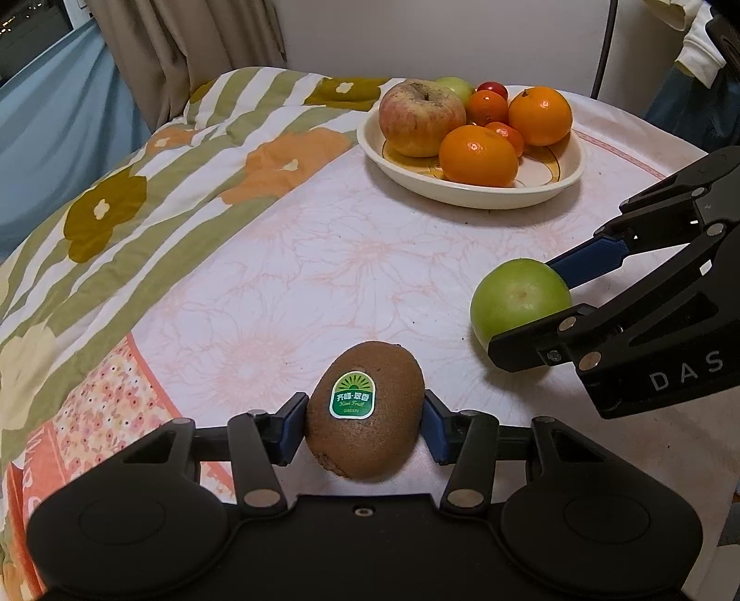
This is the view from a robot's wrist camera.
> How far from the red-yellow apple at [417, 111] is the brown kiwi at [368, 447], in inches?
Roughly 9.1 inches
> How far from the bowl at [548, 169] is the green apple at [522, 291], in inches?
Roughly 7.5 inches
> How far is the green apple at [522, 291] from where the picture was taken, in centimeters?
Roughly 13.8 centimeters
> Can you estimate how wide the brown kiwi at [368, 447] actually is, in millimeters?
Roughly 47 millimeters
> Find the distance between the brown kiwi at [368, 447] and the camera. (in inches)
Roughly 5.0 inches
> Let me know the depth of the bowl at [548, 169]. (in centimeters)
Roughly 25.3 centimeters
